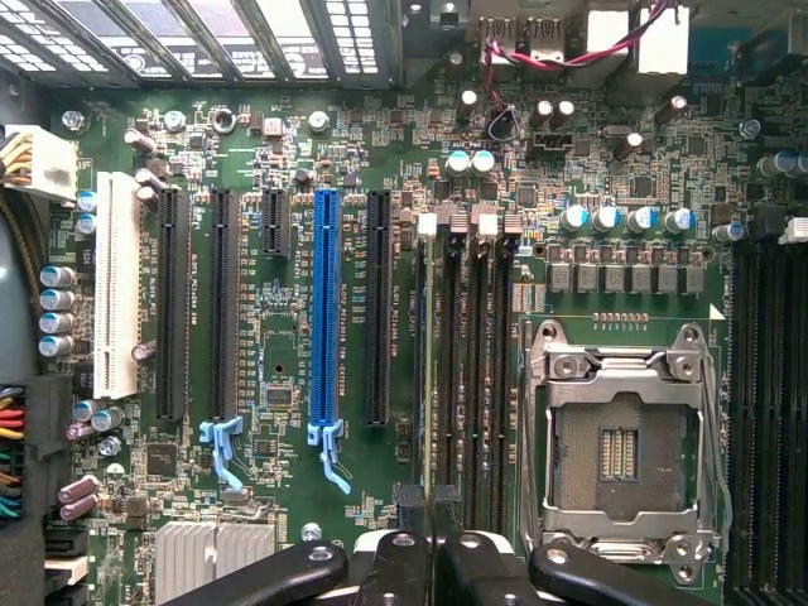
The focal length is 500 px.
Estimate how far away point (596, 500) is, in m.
0.19
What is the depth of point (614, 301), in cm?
19.7
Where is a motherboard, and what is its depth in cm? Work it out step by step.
Location: (349, 302)
Edges: (44, 337), (730, 334)
Apparent size = √((730 - 44)² + (337 - 334)²) = 686 px
Real size ≈ 27.1 cm
Depth = focal length · real size / apparent size = 500 · 27.1 / 686 = 19.8 cm
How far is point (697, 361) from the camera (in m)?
0.19
